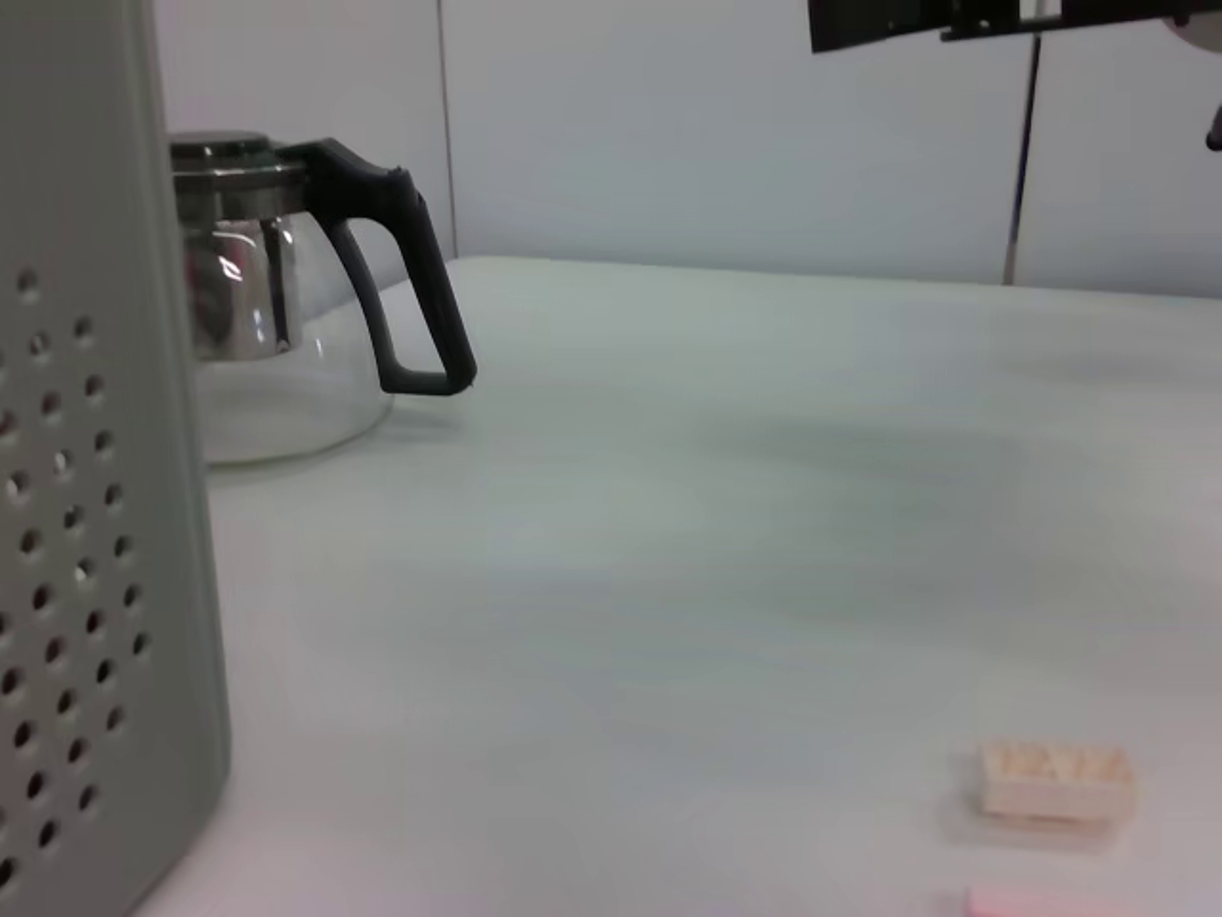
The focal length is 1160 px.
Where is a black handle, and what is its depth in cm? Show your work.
Position in the image: (346, 190)
Endpoints: (334, 141), (448, 395)
Apparent size = √((448 - 334)² + (395 - 141)²) = 278 px
Actual size ≈ 10.9 cm
Depth = focal length · actual size / apparent size = 1160 · 10.9 / 278 = 45.5 cm
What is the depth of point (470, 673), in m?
0.323
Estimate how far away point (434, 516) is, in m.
0.421
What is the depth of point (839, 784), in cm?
27.7
